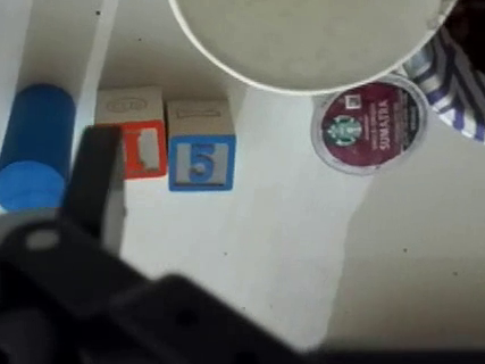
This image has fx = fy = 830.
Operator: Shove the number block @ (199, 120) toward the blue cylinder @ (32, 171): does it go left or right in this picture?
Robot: left
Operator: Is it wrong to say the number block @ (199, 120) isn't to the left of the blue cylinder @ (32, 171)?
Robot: no
